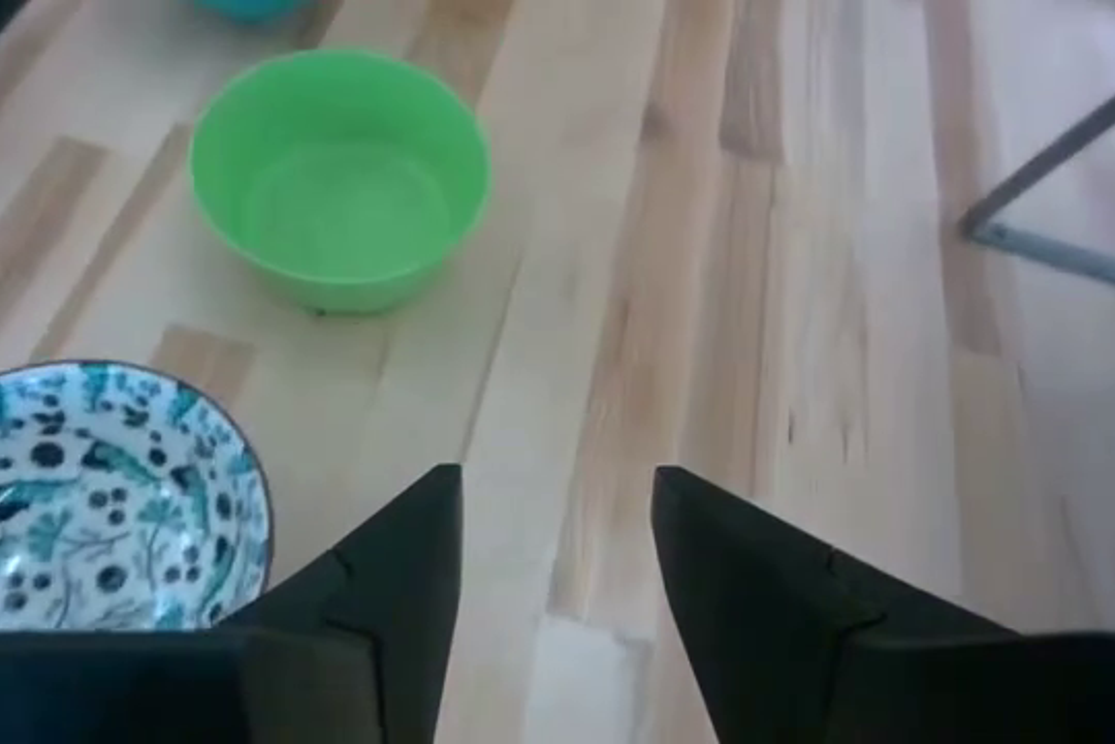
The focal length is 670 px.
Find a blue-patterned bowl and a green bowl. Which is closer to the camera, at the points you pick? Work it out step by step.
Blue-patterned bowl: at (38, 497), depth ≈ 22.4 cm
Green bowl: at (341, 176), depth ≈ 31.5 cm
Comparison: 22.4 < 31.5
Answer: blue-patterned bowl
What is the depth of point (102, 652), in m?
0.035
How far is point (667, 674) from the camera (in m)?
0.248
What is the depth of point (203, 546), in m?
0.228
